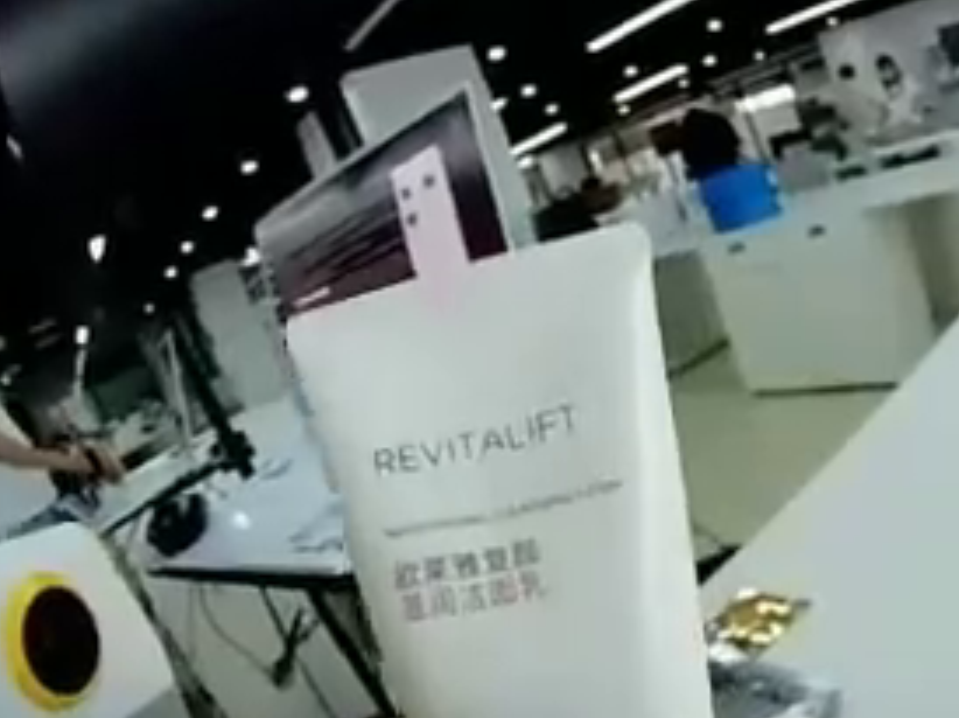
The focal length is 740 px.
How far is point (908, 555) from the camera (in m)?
0.481
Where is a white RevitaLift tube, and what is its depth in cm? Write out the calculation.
Pixel: (484, 394)
Opposite edges: (385, 661), (693, 582)
Size in pixels = √((693 − 385)² + (661 − 582)²) = 318 px
Actual size ≈ 4.6 cm
Distance = focal length × actual size / size in pixels = 740 × 4.6 / 318 = 10.7 cm
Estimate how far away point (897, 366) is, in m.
2.686
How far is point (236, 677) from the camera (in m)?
1.578
